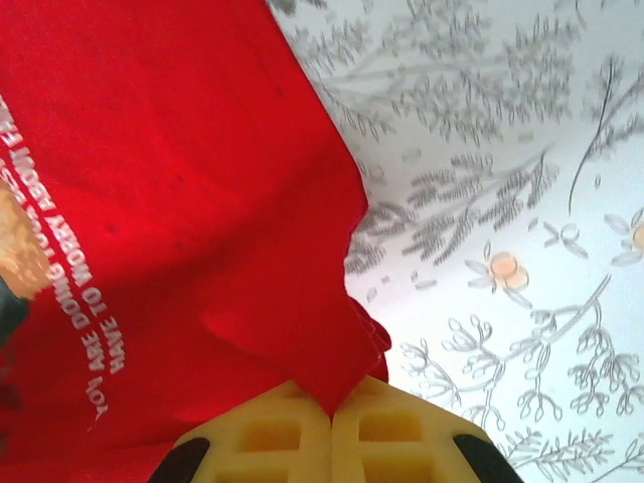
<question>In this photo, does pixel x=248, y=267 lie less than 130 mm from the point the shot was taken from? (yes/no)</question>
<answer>No</answer>
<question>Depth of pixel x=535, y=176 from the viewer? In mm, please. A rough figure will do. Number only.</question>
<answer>162</answer>
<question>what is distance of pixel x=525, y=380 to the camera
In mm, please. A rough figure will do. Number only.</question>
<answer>164</answer>
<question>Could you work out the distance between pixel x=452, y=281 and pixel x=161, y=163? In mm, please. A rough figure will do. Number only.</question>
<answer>145</answer>
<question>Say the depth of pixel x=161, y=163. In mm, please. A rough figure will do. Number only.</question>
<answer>187</answer>
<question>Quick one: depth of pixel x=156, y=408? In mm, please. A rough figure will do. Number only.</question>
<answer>184</answer>
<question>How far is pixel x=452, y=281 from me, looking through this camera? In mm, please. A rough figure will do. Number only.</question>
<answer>168</answer>
